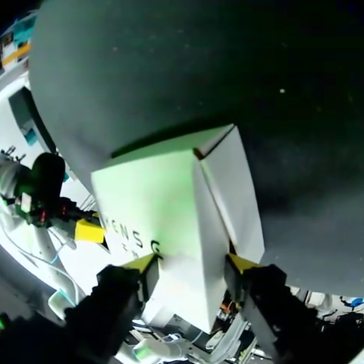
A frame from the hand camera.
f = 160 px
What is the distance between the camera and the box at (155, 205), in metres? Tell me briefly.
The box at (155, 205) appears at a camera distance of 0.099 metres.

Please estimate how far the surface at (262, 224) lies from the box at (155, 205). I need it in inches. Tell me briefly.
Straight-line distance, the surface at (262, 224) to the box at (155, 205): 3.7 inches.

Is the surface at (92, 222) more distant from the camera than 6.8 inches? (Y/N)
Y

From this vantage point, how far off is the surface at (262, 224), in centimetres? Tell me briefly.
The surface at (262, 224) sits 12.3 centimetres from the camera.

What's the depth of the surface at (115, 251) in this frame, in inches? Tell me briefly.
Relative to the camera, the surface at (115, 251) sits at a depth of 8.1 inches.

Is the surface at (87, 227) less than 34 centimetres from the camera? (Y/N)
Y

